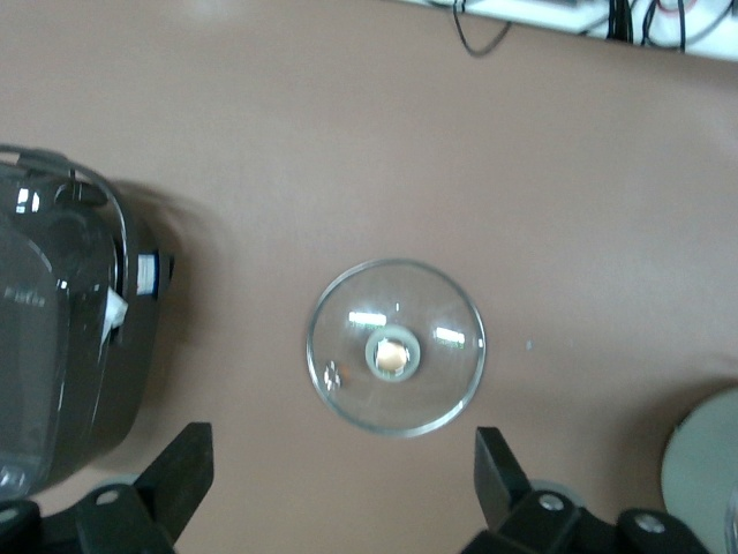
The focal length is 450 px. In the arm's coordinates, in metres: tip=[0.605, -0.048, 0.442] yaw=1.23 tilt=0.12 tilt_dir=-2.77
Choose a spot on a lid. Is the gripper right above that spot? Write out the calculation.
Lid: at (396, 337)
Where the gripper would land: (391, 328)
Offset right in the picture ≈ 0.006 m
Offset up in the picture ≈ -0.012 m
Picture right, in the arm's axes = (cos(yaw), sin(yaw)) = (cos(1.23), sin(1.23)) = (0.334, 0.942)
Picture up, in the arm's axes = (-sin(yaw), cos(yaw)) = (-0.942, 0.334)
Move = offset right * picture right + offset up * picture up = 0.006 * (0.334, 0.942) + (-0.012) * (-0.942, 0.334) = (0.013, 0.002) m
New position = tip + move = (0.605, -0.048) + (0.013, 0.002) = (0.618, -0.046) m
Length of the move = sqrt(0.013^2 + 0.002^2) = 0.013 m
Lined up (within 0.02 m)? 0.013 < 0.02, so yes
